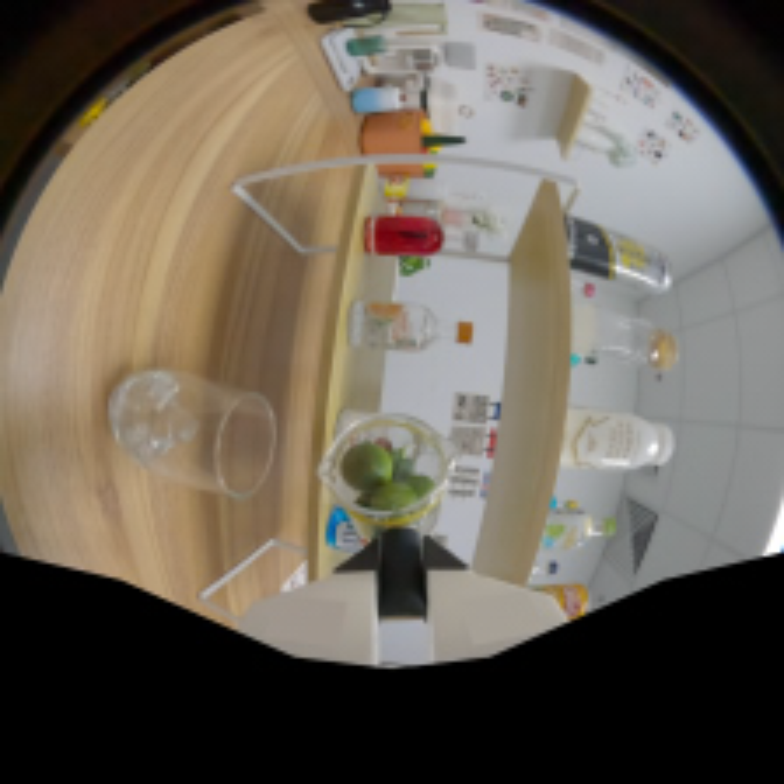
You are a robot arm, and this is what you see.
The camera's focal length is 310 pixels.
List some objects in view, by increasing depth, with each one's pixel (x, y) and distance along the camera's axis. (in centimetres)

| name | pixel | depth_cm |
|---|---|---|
| clear glass cup | [187, 428] | 13.2 |
| white bottle | [593, 439] | 20.0 |
| clear glass bottle | [610, 334] | 20.1 |
| clear glass bottle | [372, 323] | 22.9 |
| wooden shelf | [537, 386] | 23.6 |
| red bottle | [383, 236] | 23.9 |
| wooden shelf | [355, 376] | 27.5 |
| clear glass bottle | [411, 208] | 63.5 |

